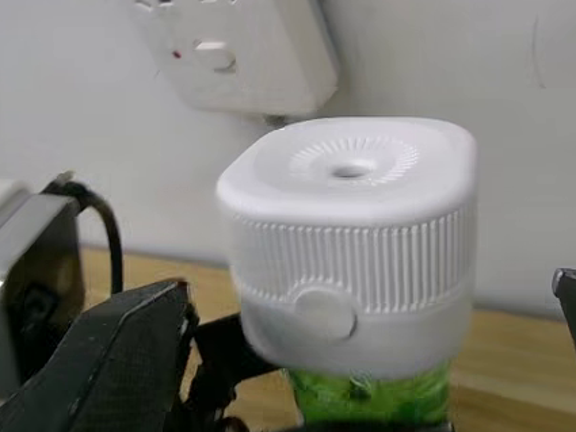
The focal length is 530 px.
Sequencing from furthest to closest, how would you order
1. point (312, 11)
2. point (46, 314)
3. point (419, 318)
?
point (312, 11) > point (46, 314) > point (419, 318)

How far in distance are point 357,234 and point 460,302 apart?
0.093 ft

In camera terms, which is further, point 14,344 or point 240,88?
point 240,88

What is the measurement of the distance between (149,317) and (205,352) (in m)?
0.094

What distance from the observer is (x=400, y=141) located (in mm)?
117

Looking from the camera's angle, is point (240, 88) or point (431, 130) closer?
point (431, 130)

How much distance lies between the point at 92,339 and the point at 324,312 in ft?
0.152

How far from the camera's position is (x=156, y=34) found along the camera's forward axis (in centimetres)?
24.0

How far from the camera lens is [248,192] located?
106 mm

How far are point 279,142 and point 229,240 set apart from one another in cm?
3.0

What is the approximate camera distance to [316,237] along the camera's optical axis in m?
0.098

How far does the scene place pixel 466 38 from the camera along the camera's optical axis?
0.735 ft

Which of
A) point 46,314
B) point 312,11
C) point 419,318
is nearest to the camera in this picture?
point 419,318

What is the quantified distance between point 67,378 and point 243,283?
0.051m

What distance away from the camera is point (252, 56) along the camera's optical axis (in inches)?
8.75

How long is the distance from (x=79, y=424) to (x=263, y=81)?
187mm

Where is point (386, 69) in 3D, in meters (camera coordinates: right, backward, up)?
(0.047, -0.247, 0.068)

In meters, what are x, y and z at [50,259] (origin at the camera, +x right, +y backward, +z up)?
(-0.058, -0.134, -0.011)

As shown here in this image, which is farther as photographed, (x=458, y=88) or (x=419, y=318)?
(x=458, y=88)

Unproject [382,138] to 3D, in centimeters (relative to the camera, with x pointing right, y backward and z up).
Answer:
(2.2, -12.1, 1.7)

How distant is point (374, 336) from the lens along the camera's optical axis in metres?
0.103

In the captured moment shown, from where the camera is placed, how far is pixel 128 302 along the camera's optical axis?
0.279 ft

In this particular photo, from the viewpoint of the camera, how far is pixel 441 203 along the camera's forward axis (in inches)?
3.65
